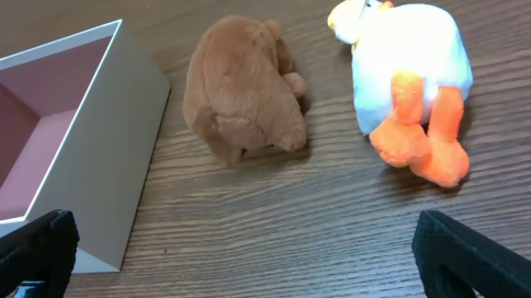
Input: How far must I push the gripper forward so the fingertips line up with the brown plush located at (x=245, y=88)? Give it in centimeters. Tell me briefly.
Output: The brown plush located at (x=245, y=88) is 14.4cm ahead.
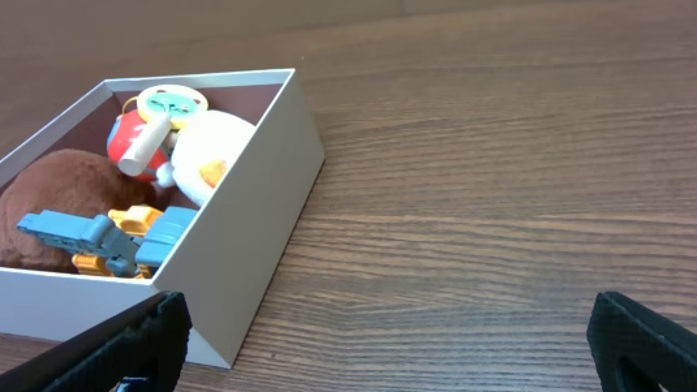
Input: How far must I push the gripper forward so the fingertips line up with the brown plush located at (x=72, y=184)? Give it in centimeters. Tell me briefly.
Output: The brown plush located at (x=72, y=184) is 17.8cm ahead.
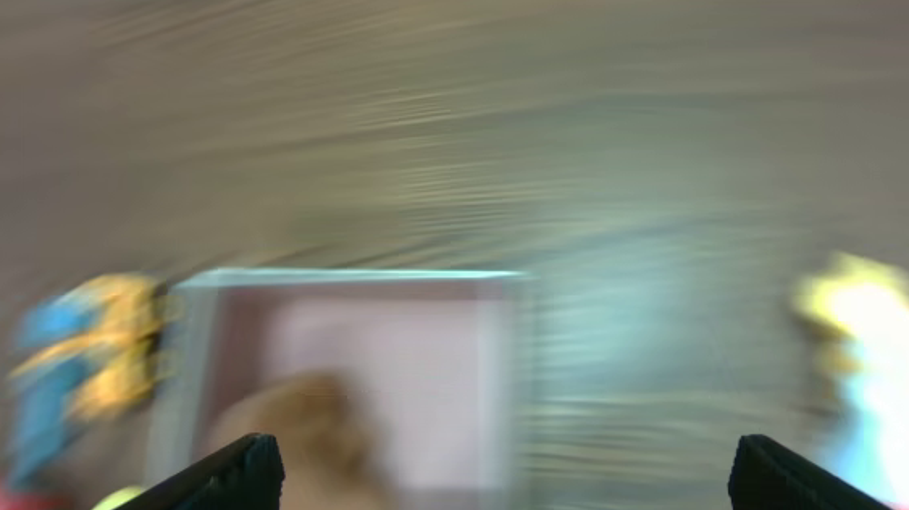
Input: How far must I push the gripper forward so the fingertips line up with the brown plush located at (x=335, y=501)? Give it in centimeters. Tell me briefly.
Output: The brown plush located at (x=335, y=501) is 14.4cm ahead.
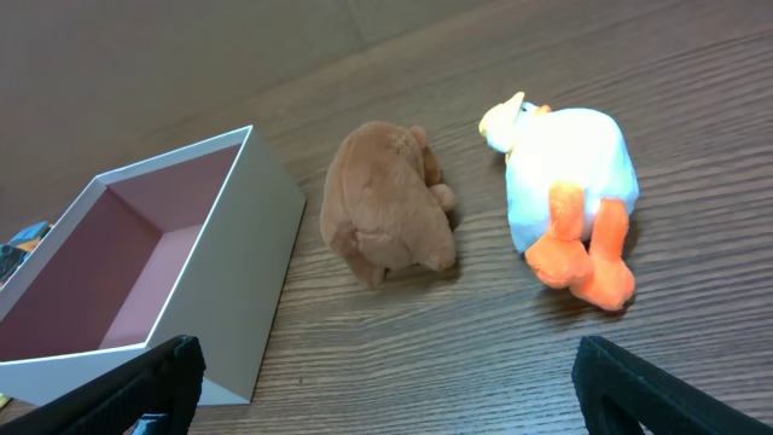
Input: How far must I push the gripper forward so the fingertips line up with the brown plush located at (x=388, y=199)? Give it in centimeters. Tell me briefly.
Output: The brown plush located at (x=388, y=199) is 14.4cm ahead.
